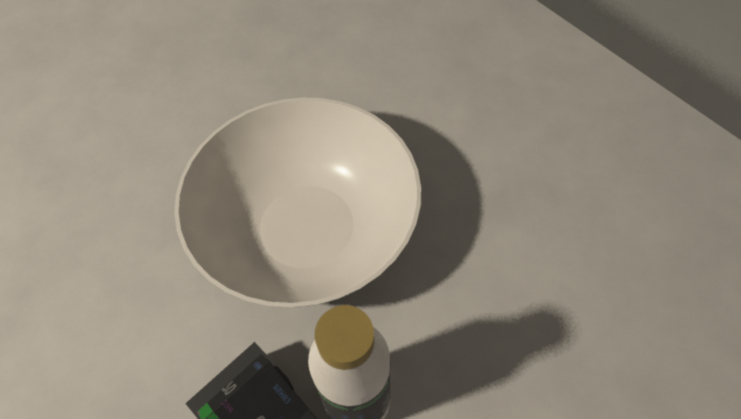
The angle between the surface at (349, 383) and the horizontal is 70°.
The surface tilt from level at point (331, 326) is 0°.
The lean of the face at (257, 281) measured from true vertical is 46°.
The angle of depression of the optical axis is 59°.
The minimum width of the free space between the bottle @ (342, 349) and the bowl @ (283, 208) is 1.2in.
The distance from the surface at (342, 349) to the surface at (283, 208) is 8.8in.
